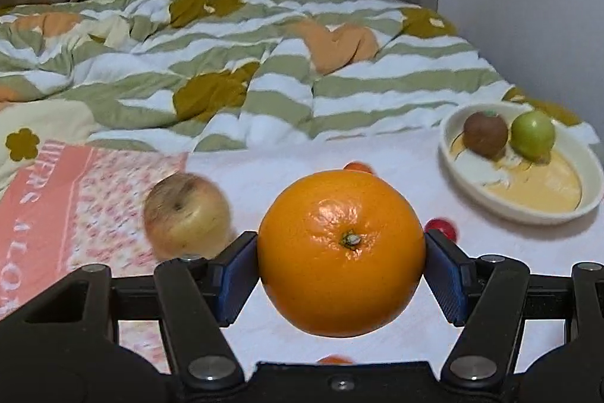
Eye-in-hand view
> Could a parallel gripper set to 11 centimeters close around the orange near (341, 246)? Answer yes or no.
yes
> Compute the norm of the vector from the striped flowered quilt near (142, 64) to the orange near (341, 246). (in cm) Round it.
about 87 centimeters
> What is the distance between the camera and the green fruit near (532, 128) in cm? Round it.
about 48 centimeters
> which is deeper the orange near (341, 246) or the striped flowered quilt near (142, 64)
the striped flowered quilt
